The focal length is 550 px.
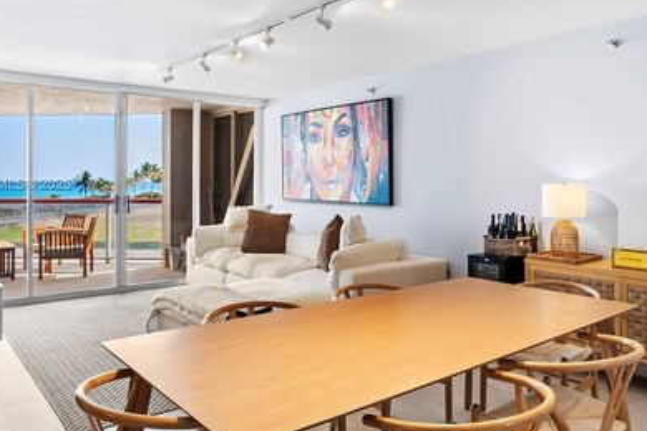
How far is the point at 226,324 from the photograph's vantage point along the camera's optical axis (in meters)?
2.26

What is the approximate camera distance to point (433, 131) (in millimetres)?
5054

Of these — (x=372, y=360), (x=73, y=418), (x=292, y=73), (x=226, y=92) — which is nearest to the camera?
(x=372, y=360)

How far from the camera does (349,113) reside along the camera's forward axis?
19.7 feet

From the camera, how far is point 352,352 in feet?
5.98

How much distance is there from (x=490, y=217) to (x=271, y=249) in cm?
264

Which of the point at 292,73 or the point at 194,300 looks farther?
the point at 292,73

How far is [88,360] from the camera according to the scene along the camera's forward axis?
4319 millimetres

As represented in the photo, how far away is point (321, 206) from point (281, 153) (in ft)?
3.71

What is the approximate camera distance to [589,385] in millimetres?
2131

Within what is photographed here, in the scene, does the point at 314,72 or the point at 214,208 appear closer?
the point at 314,72

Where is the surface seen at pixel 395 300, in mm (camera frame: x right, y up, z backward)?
(348, -403, -2605)

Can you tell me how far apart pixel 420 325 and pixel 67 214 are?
5943 mm

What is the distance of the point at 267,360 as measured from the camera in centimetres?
178

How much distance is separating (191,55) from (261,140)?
2697mm

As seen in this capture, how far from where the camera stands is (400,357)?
1.74 metres

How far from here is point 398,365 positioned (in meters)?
1.67

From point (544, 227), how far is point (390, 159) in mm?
1863

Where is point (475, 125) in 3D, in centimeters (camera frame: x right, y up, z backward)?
(133, 79, -465)

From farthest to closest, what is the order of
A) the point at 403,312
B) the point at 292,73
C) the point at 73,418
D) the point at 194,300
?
the point at 292,73 > the point at 194,300 > the point at 73,418 > the point at 403,312

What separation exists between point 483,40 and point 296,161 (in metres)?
3.26

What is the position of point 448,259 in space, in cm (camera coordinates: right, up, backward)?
(116, -40, -497)

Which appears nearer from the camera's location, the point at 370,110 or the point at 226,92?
the point at 370,110
